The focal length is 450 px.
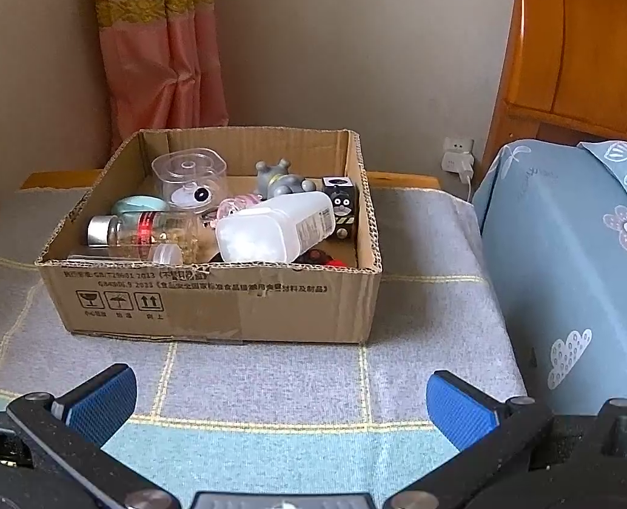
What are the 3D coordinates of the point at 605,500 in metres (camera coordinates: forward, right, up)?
(0.049, 0.044, -0.036)

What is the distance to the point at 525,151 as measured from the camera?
0.91 metres

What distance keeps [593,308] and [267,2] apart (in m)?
0.96

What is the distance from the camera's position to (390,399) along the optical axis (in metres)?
0.31

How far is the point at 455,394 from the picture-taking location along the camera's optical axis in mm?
112

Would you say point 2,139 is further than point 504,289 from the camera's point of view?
No

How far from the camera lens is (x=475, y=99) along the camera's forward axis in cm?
111.7

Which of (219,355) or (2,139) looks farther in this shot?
(2,139)

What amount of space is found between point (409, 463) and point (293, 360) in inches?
4.57

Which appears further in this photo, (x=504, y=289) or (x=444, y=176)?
(x=444, y=176)

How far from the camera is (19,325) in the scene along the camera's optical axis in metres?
0.33

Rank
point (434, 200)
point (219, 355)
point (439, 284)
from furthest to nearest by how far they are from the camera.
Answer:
point (434, 200) → point (439, 284) → point (219, 355)

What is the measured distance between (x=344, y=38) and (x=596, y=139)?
2.238 ft

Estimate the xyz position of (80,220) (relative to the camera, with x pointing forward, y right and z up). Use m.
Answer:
(0.350, -0.198, 0.030)

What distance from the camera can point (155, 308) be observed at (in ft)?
1.03

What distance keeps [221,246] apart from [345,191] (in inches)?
4.82

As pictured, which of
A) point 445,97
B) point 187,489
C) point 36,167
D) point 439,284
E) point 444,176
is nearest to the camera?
point 187,489

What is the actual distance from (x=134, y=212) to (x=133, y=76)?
0.56 metres

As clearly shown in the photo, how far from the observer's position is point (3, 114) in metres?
0.53

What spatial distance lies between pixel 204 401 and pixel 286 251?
123 mm

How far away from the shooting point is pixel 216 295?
1.002ft

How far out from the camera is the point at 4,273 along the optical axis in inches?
14.92

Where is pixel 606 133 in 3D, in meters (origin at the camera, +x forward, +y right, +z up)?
(0.927, 0.734, 0.303)
